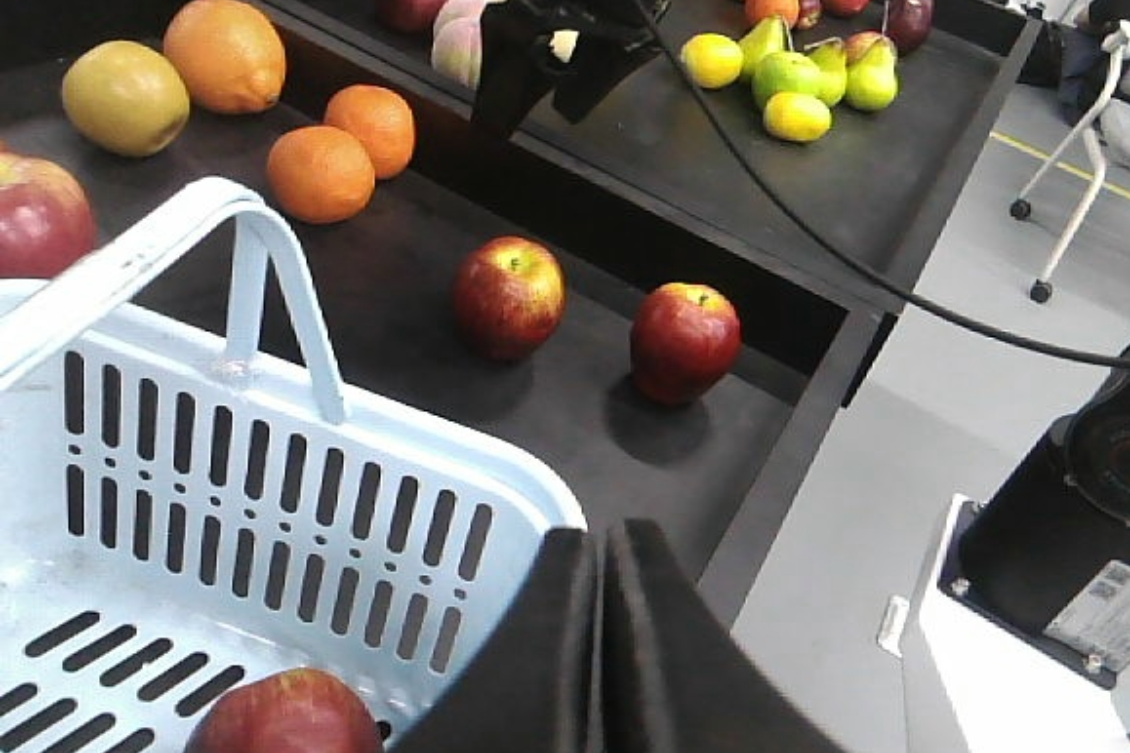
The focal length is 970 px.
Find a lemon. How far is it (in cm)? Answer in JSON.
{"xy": [123, 94], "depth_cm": 70.4}
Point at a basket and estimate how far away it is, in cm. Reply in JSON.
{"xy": [227, 515], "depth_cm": 44.2}
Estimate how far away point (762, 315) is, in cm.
75.6
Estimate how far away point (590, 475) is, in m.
0.621
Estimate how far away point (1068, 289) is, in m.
2.776
